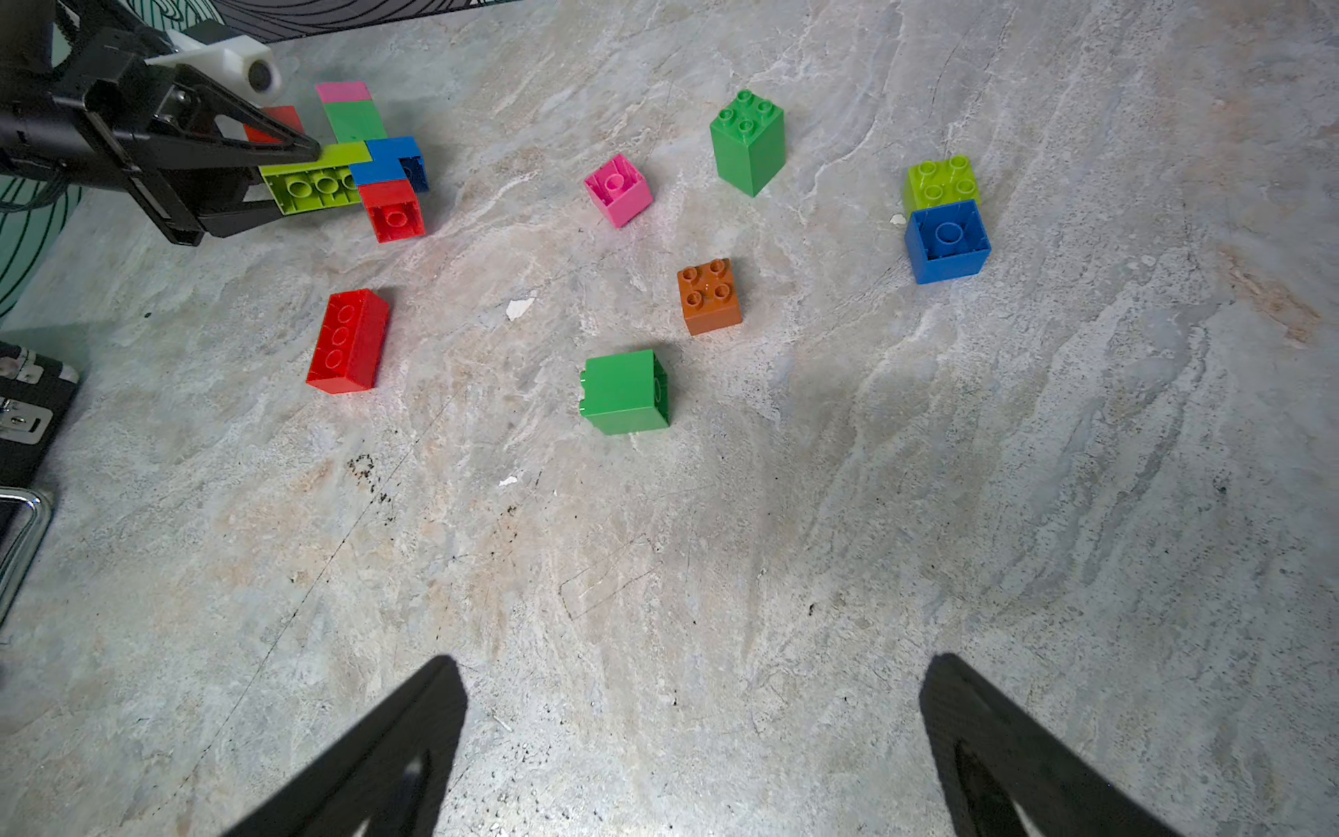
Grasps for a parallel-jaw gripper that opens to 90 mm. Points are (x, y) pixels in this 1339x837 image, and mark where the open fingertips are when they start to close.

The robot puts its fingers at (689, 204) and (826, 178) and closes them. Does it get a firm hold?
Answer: No

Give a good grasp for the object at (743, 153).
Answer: [[685, 172], [817, 141]]

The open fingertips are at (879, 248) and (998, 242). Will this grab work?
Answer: Yes

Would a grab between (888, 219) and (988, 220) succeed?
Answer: Yes

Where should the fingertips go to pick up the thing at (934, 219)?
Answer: [[883, 232], [992, 225]]

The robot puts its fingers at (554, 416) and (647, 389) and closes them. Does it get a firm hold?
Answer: No

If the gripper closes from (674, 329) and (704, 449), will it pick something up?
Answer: No

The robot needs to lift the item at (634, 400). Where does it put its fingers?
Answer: [[621, 339], [635, 471]]

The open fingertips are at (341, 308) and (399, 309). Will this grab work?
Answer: Yes

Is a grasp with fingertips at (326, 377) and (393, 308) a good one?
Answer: No

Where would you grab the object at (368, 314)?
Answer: [[333, 407], [382, 292]]

